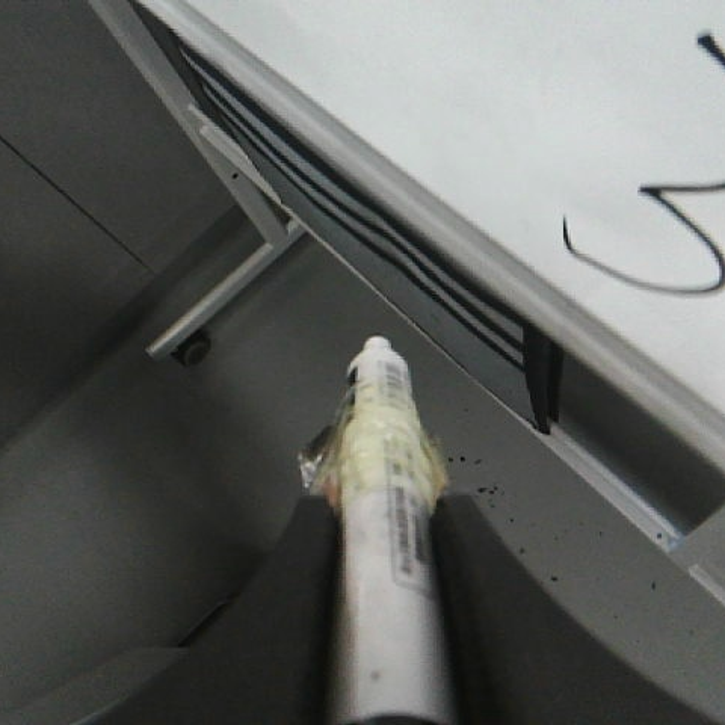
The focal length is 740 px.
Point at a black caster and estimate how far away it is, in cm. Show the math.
Location: (194, 348)
Edges: (180, 362), (207, 335)
Apparent span = sqrt((207 - 180)**2 + (362 - 335)**2) = 38 px
True span ~ 6.6 cm
Distance = focal length * true span / apparent span = 740 * 6.6 / 38 = 128.5 cm
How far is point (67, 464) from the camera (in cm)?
124.7
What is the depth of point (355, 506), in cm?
10.5
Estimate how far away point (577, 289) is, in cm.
28.1
